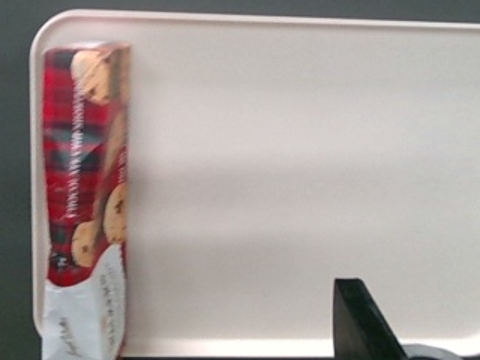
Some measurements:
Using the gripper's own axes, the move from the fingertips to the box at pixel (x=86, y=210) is 5.5 cm to the left, 4.4 cm down and 17.3 cm forward.
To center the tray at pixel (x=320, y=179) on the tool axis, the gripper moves 10.1 cm to the right and 5.3 cm down.
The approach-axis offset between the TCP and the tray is 26.3 cm.
